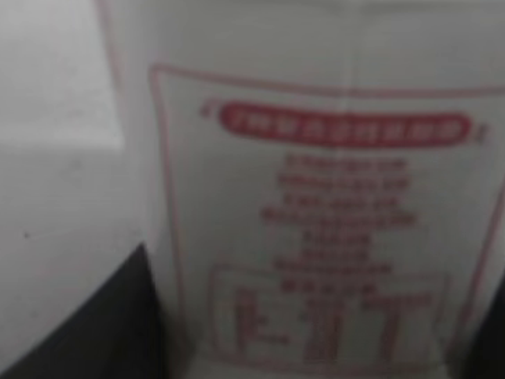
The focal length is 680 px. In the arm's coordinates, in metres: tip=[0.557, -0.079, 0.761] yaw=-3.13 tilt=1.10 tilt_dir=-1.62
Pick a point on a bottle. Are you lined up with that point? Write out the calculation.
Bottle: at (344, 60)
Going straight down, the gripper lands at: (312, 302)
Offset right in the picture ~ -0.005 m (as if seen from straight overhead; perspective puts the point's pixel right of the landing spot)
Offset up in the picture ~ -0.005 m (as if seen from straight overhead; perspective puts the point's pixel above the landing spot)
Picture right, in the arm's axes = (cos(yaw), sin(yaw)) = (cos(-3.13), sin(-3.13)) = (-1.000, -0.012)
Picture up, in the arm's axes = (-sin(yaw), cos(yaw)) = (0.012, -1.000)
Move = offset right * picture right + offset up * picture up = -0.005 * (-1.000, -0.012) + (-0.005) * (0.012, -1.000) = (0.005, 0.005) m
New position = tip + move = (0.557, -0.079) + (0.005, 0.005) = (0.562, -0.074) m
Distance to move = sqrt(0.005**2 + 0.005**2) = 0.007 m
Lined up (within 0.02 m)? 0.007 < 0.02, so yes
